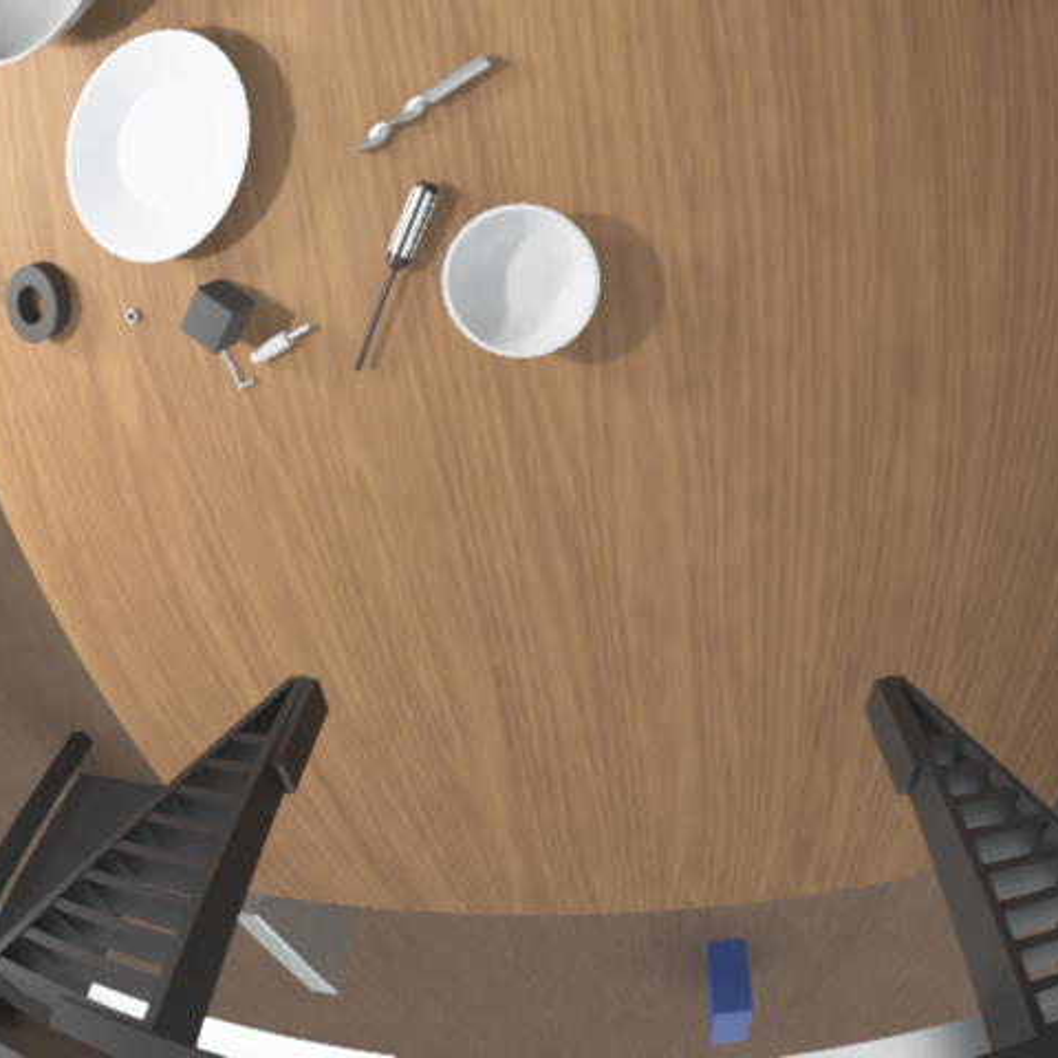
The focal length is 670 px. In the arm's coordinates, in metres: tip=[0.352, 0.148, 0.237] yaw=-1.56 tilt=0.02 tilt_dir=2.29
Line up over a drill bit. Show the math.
Drill bit: at (428, 100)
Spot straight below the gripper: (605, 293)
Offset right in the image ≈ -0.099 m
Offset up in the image ≈ 0.120 m
Image right, in the arm's axes = (cos(yaw), sin(yaw)) = (cos(-1.56), sin(-1.56)) = (0.011, -1.000)
Image up, in the arm's axes = (-sin(yaw), cos(yaw)) = (1.000, 0.011)
Move = offset right × image right + offset up × image up = -0.099 × (0.011, -1.000) + 0.120 × (1.000, 0.011) = (0.119, 0.100) m
Goal = tip + move = (0.352, 0.148) + (0.119, 0.100) = (0.471, 0.248) m
Length of the move = √(0.119² + 0.100²) = 0.155 m
Lined up already (within 0.02 m)? 0.155 ≥ 0.02, so no
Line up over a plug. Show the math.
Plug: at (276, 344)
Spot straight below the gripper: (605, 293)
Offset right in the image ≈ -0.211 m
Offset up in the image ≈ -0.021 m
Image right, in the arm's axes = (cos(yaw), sin(yaw)) = (cos(-1.56), sin(-1.56)) = (0.011, -1.000)
Image up, in the arm's axes = (-sin(yaw), cos(yaw)) = (1.000, 0.011)
Move = offset right × image right + offset up × image up = -0.211 × (0.011, -1.000) + (-0.021) × (1.000, 0.011) = (-0.023, 0.211) m
Goal = tip + move = (0.352, 0.148) + (-0.023, 0.211) = (0.329, 0.359) m
Length of the move = √((-0.023)² + 0.211²) = 0.212 m
Lined up already (within 0.02 m)? 0.212 ≥ 0.02, so no
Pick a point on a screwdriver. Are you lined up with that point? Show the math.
Screwdriver: at (404, 245)
Spot straight below the gripper: (605, 293)
Offset right in the image ≈ -0.117 m
Offset up in the image ≈ 0.034 m
Image right, in the arm's axes = (cos(yaw), sin(yaw)) = (cos(-1.56), sin(-1.56)) = (0.011, -1.000)
Image up, in the arm's axes = (-sin(yaw), cos(yaw)) = (1.000, 0.011)
Move = offset right × image right + offset up × image up = -0.117 × (0.011, -1.000) + 0.034 × (1.000, 0.011) = (0.033, 0.117) m
Goal = tip + move = (0.352, 0.148) + (0.033, 0.117) = (0.385, 0.265) m
Length of the move = √(0.033² + 0.117²) = 0.122 m
Lined up (within 0.02 m)? 0.122 ≥ 0.02, so no
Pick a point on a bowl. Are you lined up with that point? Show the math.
Bowl: at (521, 281)
Spot straight below the gripper: (605, 293)
Offset right in the image ≈ -0.050 m
Offset up in the image ≈ 0.009 m
Image right, in the arm's axes = (cos(yaw), sin(yaw)) = (cos(-1.56), sin(-1.56)) = (0.011, -1.000)
Image up, in the arm's axes = (-sin(yaw), cos(yaw)) = (1.000, 0.011)
Move = offset right × image right + offset up × image up = -0.050 × (0.011, -1.000) + 0.009 × (1.000, 0.011) = (0.008, 0.050) m
Goal = tip + move = (0.352, 0.148) + (0.008, 0.050) = (0.360, 0.198) m
Length of the move = √(0.008² + 0.050²) = 0.051 m
Lined up (within 0.02 m)? 0.051 ≥ 0.02, so no
